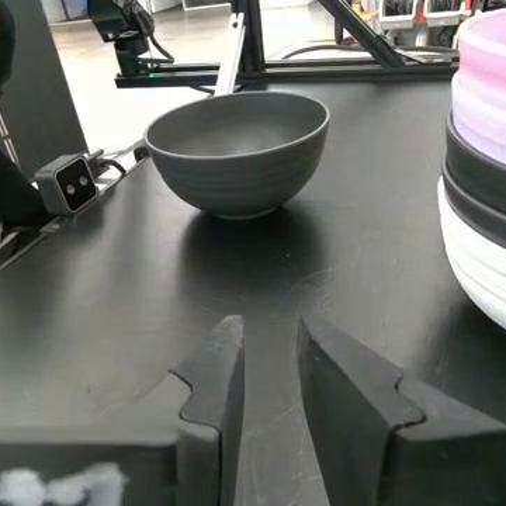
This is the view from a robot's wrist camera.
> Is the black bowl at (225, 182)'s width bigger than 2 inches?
Yes
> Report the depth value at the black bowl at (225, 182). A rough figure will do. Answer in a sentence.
The black bowl at (225, 182) has a depth from the camera of 32 centimeters.
